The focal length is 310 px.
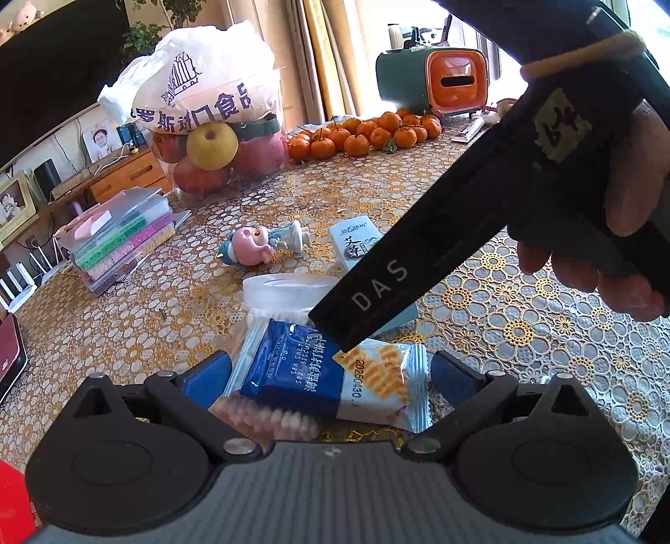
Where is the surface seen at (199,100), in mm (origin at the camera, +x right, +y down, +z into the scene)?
(-151, -203, 292)

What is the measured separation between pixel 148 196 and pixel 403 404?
1.214 feet

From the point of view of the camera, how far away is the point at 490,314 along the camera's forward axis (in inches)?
6.83

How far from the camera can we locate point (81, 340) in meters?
0.23

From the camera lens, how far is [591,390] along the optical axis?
0.381 ft

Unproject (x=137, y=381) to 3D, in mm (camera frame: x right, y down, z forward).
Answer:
(-136, 72, 181)

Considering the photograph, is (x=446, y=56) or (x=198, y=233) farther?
(x=446, y=56)

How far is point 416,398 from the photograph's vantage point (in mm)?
125

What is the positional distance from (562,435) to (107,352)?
0.945ft

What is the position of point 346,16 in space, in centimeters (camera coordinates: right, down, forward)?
(6.9, -123.0, 108.8)

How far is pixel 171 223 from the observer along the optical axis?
1.106 ft

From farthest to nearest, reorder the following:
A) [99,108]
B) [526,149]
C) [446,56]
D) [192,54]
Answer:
[99,108], [446,56], [192,54], [526,149]

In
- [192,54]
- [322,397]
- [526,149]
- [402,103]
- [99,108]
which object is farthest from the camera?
[99,108]

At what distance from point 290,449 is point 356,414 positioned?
75mm

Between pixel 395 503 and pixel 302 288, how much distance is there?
14.0 centimetres

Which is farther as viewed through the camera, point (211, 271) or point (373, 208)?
point (373, 208)

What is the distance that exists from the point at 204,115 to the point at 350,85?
4.262 ft

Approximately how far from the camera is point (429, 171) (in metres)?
0.34

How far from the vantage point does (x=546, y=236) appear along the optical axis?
7.8 cm

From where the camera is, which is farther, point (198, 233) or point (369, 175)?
point (369, 175)

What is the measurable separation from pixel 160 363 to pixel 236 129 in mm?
295

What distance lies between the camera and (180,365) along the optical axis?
0.19 m

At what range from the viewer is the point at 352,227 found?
0.21m
